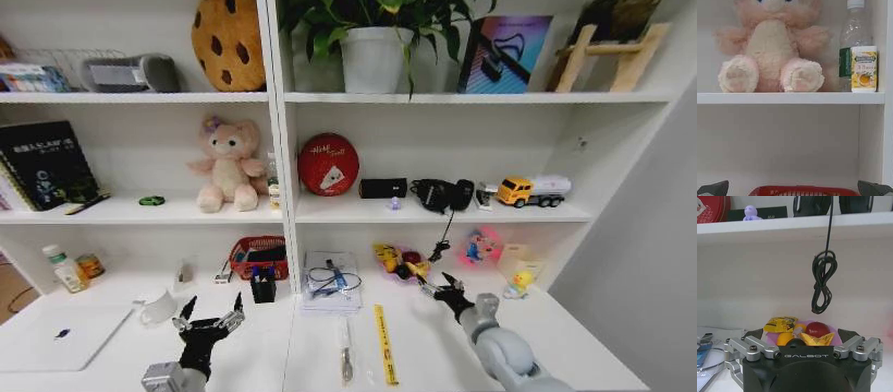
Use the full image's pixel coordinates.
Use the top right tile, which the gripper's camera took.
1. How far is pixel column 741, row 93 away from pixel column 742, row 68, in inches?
1.8 inches
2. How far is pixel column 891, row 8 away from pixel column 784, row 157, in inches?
16.5 inches
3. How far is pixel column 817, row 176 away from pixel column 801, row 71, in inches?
12.6 inches
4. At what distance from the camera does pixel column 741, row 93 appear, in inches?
19.4 inches
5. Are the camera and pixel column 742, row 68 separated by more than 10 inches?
yes
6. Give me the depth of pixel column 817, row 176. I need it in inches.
27.0 inches
